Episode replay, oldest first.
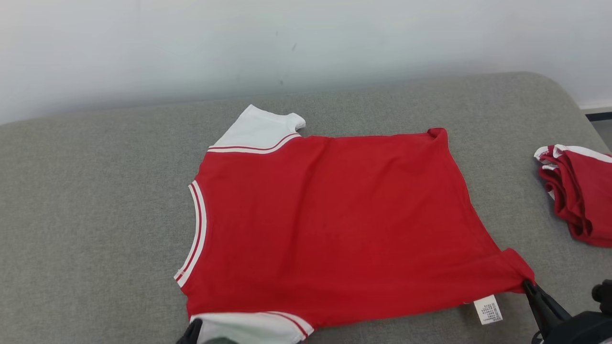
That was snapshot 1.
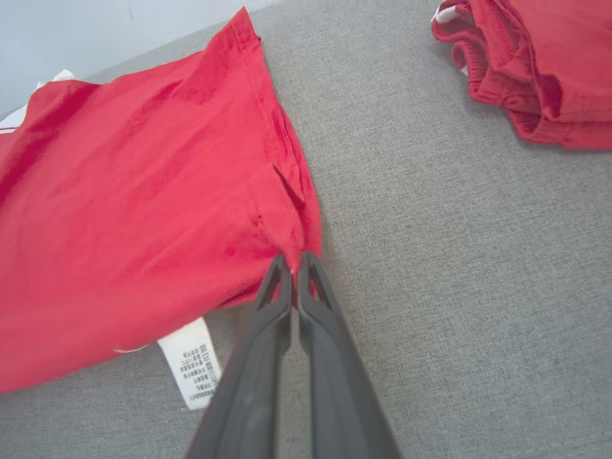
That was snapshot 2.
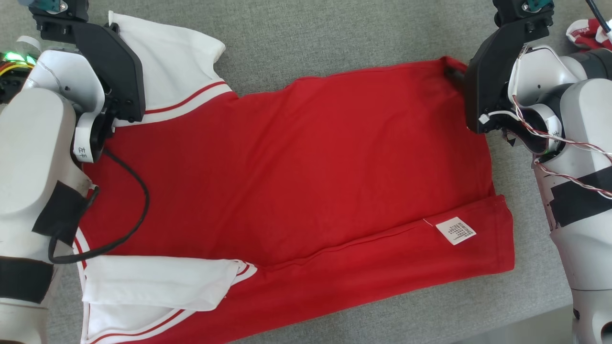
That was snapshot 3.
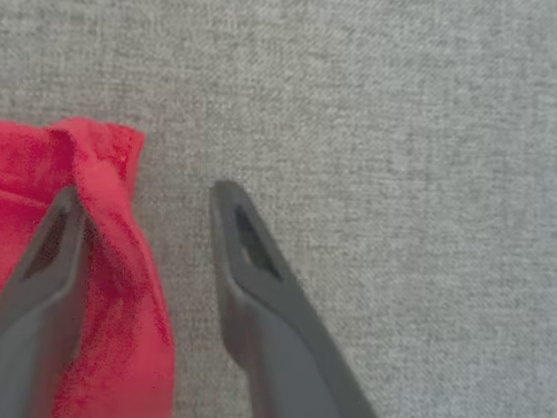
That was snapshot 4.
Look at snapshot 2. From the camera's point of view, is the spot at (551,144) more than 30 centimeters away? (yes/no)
no

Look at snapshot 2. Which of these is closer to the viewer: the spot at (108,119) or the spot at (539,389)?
That's the spot at (539,389).

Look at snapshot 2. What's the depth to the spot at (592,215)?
I'd estimate 16.8 centimeters.

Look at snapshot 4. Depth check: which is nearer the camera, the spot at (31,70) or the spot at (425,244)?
That's the spot at (31,70).

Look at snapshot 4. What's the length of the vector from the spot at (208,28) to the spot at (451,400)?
Around 9.4 centimeters, point to point.

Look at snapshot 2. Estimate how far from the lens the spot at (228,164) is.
22.9 centimeters or so.

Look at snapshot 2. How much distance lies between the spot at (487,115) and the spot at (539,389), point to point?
Around 16.8 centimeters.

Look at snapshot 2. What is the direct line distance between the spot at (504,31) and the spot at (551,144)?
That's roughly 7.5 centimeters.

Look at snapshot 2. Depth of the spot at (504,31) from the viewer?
Roughly 19.6 centimeters.

